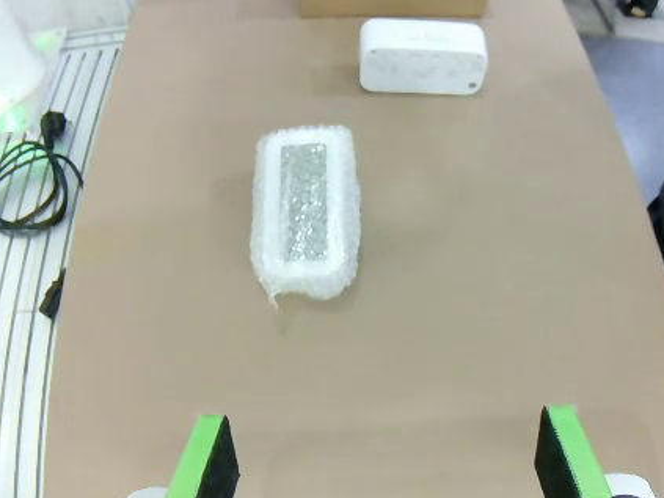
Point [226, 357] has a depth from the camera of 479 mm.
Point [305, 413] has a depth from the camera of 455 mm.
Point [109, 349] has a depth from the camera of 482 mm.
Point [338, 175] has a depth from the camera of 488 mm.
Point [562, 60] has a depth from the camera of 660 mm.
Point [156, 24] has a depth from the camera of 695 mm.
